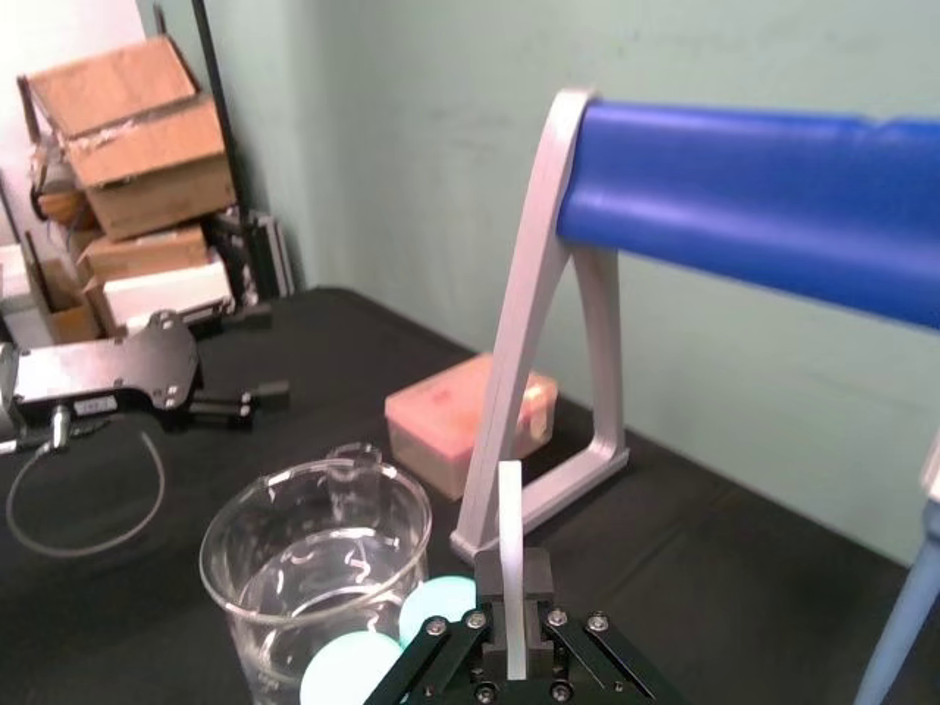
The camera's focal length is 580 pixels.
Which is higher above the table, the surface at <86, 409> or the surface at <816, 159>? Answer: the surface at <816, 159>
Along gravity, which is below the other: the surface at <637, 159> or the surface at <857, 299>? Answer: the surface at <857, 299>
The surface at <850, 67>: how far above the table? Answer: 10.8in
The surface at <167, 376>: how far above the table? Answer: 4.9in
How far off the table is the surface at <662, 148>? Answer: 9.9in
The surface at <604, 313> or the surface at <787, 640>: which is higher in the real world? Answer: the surface at <604, 313>
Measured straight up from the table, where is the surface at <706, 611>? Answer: 0.0in
